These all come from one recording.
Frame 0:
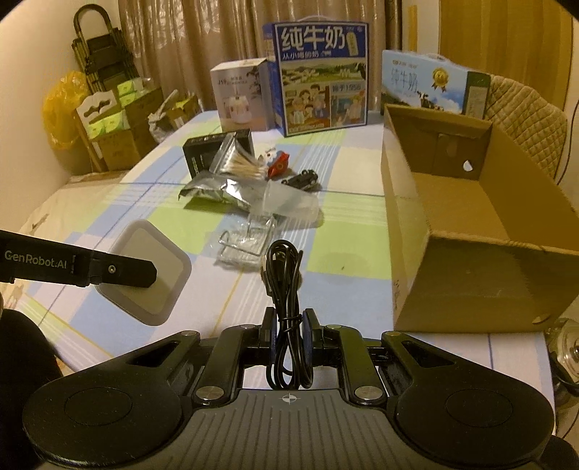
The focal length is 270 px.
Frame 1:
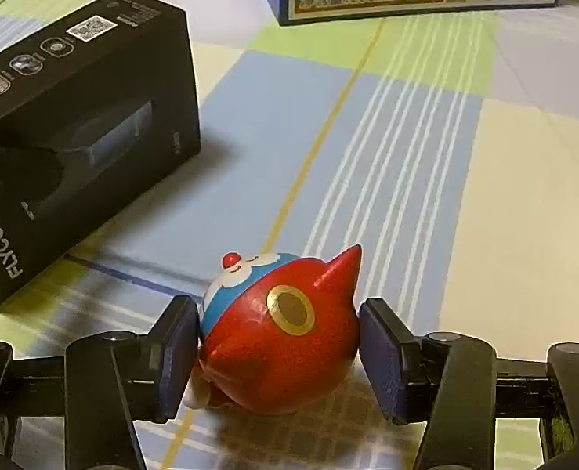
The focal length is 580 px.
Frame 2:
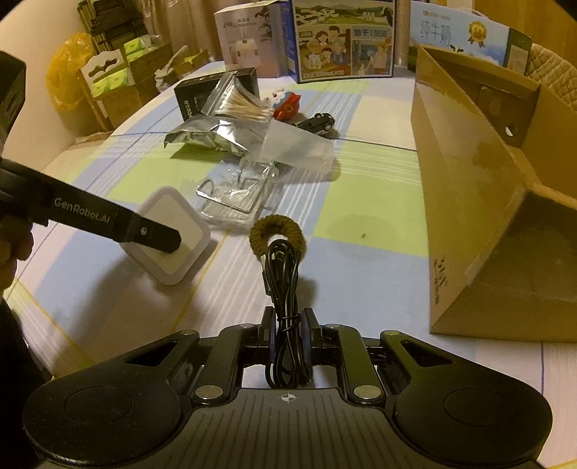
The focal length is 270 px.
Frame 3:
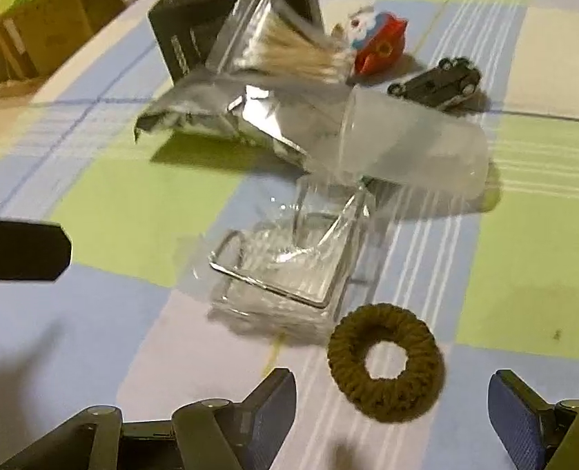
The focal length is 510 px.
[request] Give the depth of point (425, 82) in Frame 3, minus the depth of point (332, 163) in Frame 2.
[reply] 4.1 centimeters
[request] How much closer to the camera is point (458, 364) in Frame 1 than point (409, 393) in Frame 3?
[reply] 9.9 centimeters
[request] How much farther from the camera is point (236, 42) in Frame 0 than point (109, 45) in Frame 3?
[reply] 73.9 centimeters
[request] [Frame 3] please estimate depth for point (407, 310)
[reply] 20.8 centimeters
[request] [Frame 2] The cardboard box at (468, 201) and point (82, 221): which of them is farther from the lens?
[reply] the cardboard box at (468, 201)
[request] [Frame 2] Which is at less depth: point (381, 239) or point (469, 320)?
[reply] point (469, 320)
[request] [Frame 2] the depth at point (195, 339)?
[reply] 8.4 centimeters
